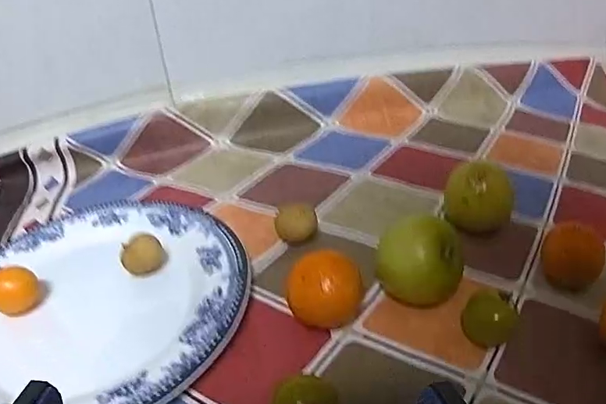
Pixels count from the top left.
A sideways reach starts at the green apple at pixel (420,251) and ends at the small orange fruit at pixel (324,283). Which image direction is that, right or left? left
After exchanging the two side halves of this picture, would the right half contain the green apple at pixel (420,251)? no
